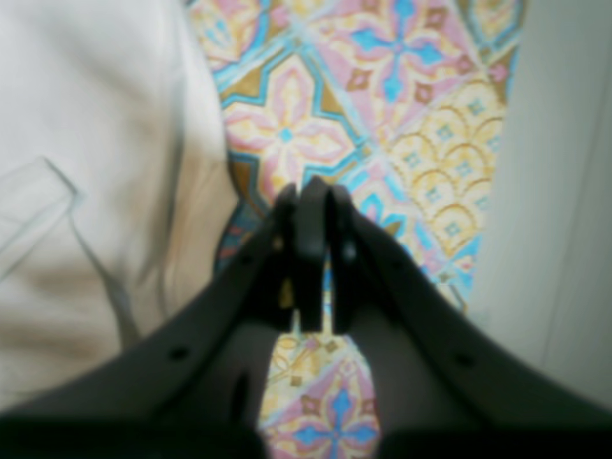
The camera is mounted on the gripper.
Q1. How much distance separates the camera from the spot at (540, 76)? Answer in mm. Reply in plain English.
A1. Around 236 millimetres.

Q2. Give me the depth of the spot at (501, 121). Answer in mm. Reply in plain English.
A2. About 235 millimetres.

Q3. How far does the camera sit from the spot at (305, 116)? Answer in mm. Reply in plain English.
A3. 210 millimetres.

Q4. From the camera's point of view, how much farther is the spot at (601, 384) than the spot at (578, 22)? Answer in mm. Reply in plain English.
A4. Roughly 59 millimetres.

Q5. Guess how far the spot at (588, 247) is from the lens. Answer in mm. Reply in plain English.
A5. Looks like 268 millimetres.

Q6. For this image, determine the depth of the spot at (463, 157). Answer in mm. Reply in plain English.
A6. Somewhere near 234 millimetres.

